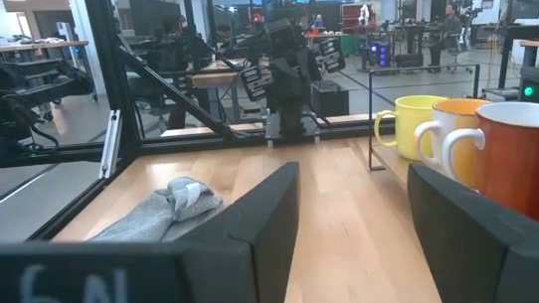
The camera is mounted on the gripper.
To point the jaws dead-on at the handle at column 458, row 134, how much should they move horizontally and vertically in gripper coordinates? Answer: 0.136 metres to the right / 0.064 metres down
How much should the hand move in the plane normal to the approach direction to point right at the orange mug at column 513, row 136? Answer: 0.175 metres to the right / 0.055 metres down
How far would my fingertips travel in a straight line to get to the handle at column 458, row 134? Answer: About 0.261 metres
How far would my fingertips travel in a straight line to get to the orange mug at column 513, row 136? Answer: About 0.260 metres
